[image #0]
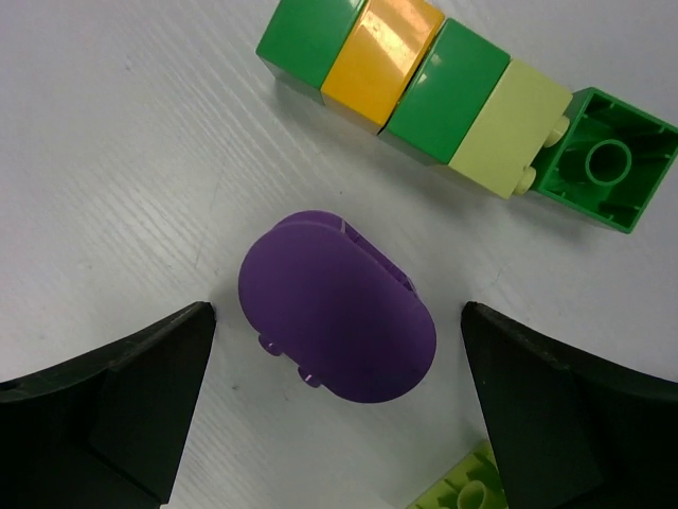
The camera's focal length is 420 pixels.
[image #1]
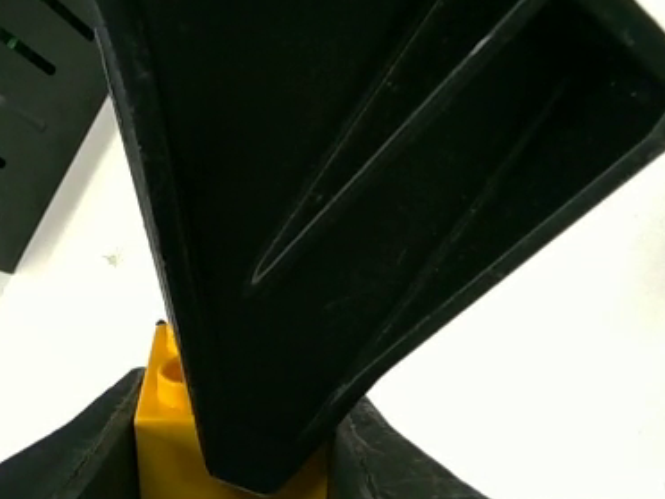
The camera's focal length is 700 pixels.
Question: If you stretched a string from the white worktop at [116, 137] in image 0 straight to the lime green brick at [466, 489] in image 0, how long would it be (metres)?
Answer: 0.176 m

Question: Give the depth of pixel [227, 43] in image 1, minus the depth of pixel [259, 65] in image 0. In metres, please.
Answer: -0.064 m

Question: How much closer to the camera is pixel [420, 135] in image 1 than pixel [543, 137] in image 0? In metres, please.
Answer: 0.026 m

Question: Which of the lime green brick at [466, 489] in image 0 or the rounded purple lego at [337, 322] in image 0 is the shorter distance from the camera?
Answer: the rounded purple lego

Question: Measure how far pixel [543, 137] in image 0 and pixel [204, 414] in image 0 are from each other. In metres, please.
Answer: 0.152 m

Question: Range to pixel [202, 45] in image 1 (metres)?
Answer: 0.071 m

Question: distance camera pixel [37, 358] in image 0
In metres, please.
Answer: 0.160 m

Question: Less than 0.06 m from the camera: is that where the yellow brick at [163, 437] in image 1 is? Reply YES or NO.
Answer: NO

